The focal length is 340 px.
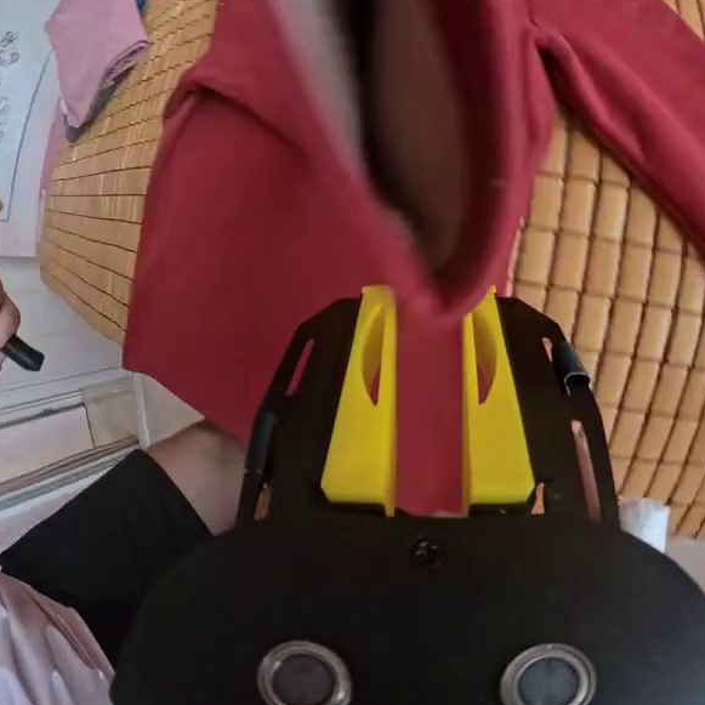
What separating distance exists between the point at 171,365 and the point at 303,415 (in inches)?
13.56

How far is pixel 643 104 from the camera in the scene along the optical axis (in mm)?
121

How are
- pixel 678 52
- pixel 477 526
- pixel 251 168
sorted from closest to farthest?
pixel 477 526 → pixel 678 52 → pixel 251 168

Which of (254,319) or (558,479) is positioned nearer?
(558,479)

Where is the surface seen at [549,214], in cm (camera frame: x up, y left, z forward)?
(8.7, -12.4, 17.9)

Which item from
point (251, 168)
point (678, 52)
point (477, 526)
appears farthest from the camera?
point (251, 168)

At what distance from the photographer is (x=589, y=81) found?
13.5 cm

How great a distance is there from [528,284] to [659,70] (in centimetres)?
19.1

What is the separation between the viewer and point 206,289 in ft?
1.053

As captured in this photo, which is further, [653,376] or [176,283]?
[176,283]

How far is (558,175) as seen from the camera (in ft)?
0.557

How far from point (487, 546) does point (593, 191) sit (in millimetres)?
219

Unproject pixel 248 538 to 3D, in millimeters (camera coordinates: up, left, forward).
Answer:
(-33, 20, 57)

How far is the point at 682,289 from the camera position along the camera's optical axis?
146mm

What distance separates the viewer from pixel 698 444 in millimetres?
157

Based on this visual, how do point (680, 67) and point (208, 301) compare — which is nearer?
point (680, 67)

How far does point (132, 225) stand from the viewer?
40.5 centimetres

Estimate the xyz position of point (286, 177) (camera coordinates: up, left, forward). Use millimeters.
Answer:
(145, 62, 265)

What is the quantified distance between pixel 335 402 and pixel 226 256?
0.268 m

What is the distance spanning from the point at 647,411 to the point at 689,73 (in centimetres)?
25.2

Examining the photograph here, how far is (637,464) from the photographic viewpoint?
0.183 meters

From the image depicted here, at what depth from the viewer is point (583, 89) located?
0.138 m

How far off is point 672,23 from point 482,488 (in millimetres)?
332
